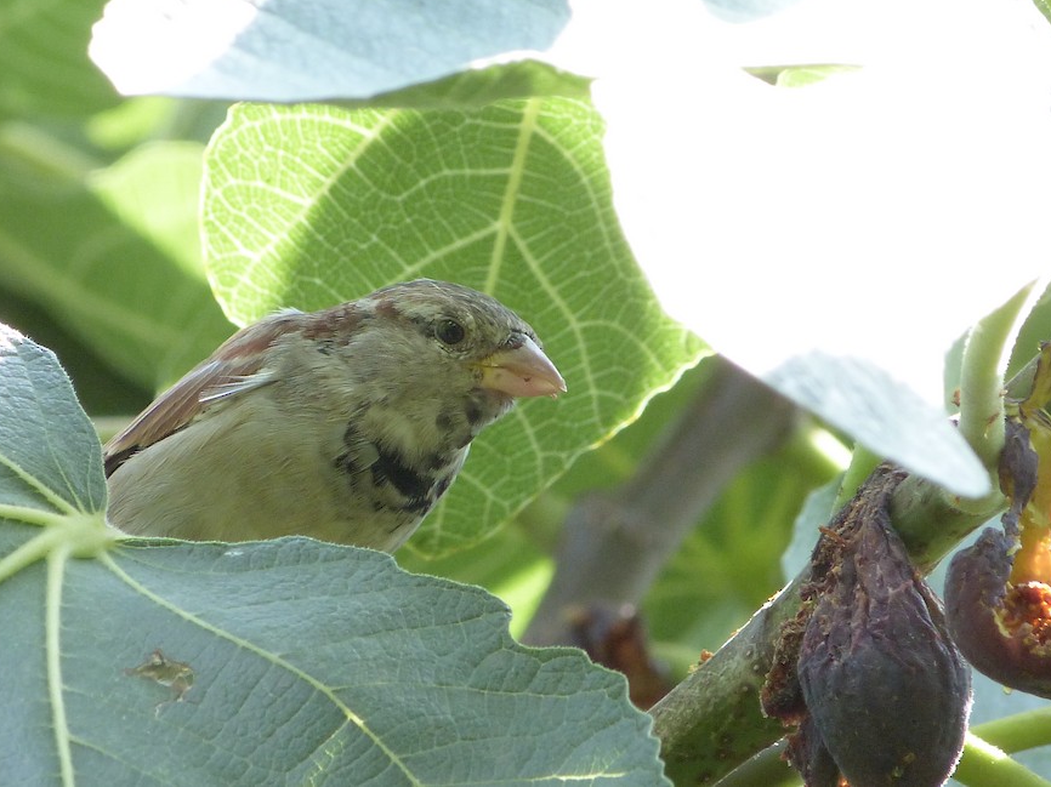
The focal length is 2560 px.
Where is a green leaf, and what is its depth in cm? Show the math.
Position in the image: (452, 231)
Edges: (233, 117), (662, 387)
Apparent span = sqrt((662 - 233)**2 + (387 - 117)**2) = 507 px
True span ~ 9.8 cm
Distance from the camera = focal length * true span / apparent span = 2560 * 9.8 / 507 = 49.5 cm
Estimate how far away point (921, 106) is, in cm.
34.2
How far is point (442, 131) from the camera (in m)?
0.480
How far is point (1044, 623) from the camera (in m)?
0.365
